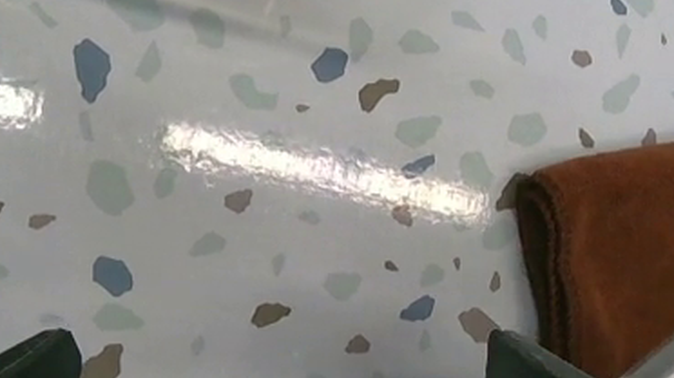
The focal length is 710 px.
Q: Suppose you drive the end effector forward by 9 inches. Would you still come up short of the rust-brown terry towel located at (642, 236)?
A: no
Q: Sideways, where's the rust-brown terry towel compared to the fingertips, in inches? Number only. Use signs: + is left.
A: -6.0
